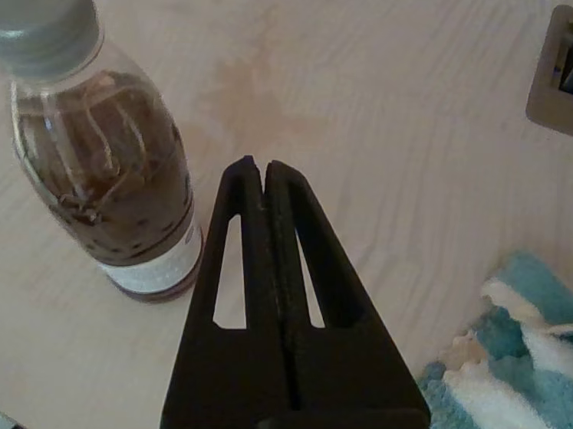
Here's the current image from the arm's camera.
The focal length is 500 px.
1. Which object has the greater depth, the faint brownish stain at pixel (248,99) or the surface at (568,4)?
surface at (568,4)
2. What margin of depth does the surface at (485,298) have over the surface at (96,420) (m)? Leave out the unit.
0.050
3. Depth estimate for the surface at (371,80), please. (Unit: m) Leave out the unit.
0.391
4. Of the two, the surface at (197,140) and the surface at (61,60), which is closest to the camera?
surface at (61,60)
5. is the camera less than 0.5 m away from the surface at (519,229)
Yep.
6. If I drew a straight line from the surface at (96,420) to the faint brownish stain at pixel (248,99), how long would it be (m)? Leave out the unit.
0.243
